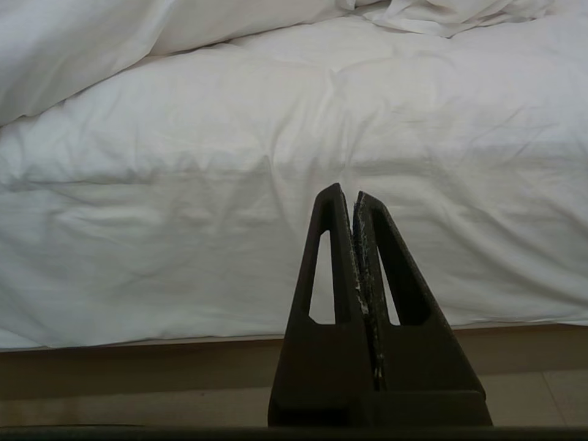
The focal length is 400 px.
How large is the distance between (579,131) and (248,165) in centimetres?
29.7

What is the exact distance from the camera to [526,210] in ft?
1.167

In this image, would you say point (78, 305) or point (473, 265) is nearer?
point (473, 265)

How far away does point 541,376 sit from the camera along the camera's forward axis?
27.07 inches

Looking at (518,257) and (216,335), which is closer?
(518,257)

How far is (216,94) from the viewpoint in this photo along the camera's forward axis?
384 mm

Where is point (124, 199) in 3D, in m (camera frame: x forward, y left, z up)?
(0.381, 0.157, 0.020)

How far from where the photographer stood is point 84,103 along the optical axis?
384mm

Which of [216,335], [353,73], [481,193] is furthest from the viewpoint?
[216,335]

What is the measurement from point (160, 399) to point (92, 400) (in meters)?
0.119

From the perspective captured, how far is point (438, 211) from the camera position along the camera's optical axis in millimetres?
362

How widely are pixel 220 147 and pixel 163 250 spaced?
0.414 ft

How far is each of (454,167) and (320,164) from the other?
0.120m

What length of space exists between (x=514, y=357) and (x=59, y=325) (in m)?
0.717

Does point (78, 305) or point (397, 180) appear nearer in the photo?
point (397, 180)

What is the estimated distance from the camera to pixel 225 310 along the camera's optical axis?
1.502 ft

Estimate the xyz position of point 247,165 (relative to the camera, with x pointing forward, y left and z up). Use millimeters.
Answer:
(356, 41, 49)

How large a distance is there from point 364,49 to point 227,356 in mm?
577

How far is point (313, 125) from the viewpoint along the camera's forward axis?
1.178ft

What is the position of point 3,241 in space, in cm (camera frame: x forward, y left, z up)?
(40.2, 27.9, -2.0)

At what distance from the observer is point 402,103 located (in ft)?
1.162

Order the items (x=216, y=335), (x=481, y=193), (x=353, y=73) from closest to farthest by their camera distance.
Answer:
(x=481, y=193) < (x=353, y=73) < (x=216, y=335)

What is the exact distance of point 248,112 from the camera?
1.216 feet
